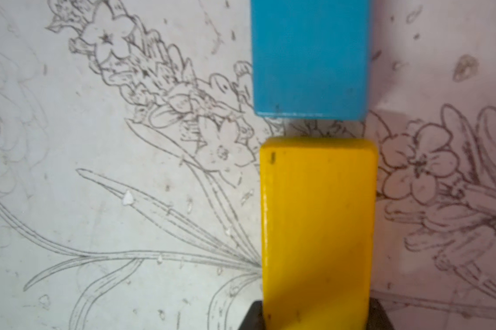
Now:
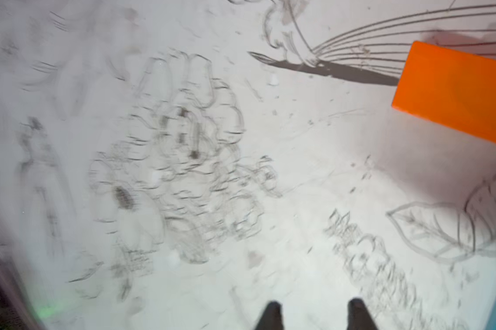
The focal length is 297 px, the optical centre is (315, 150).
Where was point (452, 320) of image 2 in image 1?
[233, 68]
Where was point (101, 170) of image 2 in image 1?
out of view
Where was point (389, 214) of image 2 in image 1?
out of view
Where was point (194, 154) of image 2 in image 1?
out of view
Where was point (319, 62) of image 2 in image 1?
out of view
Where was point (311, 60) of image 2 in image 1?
out of view
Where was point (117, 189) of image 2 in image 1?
out of view
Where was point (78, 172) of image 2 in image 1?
out of view
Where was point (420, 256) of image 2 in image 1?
out of view
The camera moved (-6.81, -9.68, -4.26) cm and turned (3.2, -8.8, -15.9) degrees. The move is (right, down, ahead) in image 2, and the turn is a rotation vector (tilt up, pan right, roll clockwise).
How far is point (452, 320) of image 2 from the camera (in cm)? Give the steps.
Match in image 1: (233, 68)
Lens distortion: small, but non-square pixels can throw off triangulation
Estimated depth ≈ 13.8 cm
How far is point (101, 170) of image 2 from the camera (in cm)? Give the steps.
Match in image 1: out of view, so can't triangulate
Estimated depth ≈ 24.1 cm
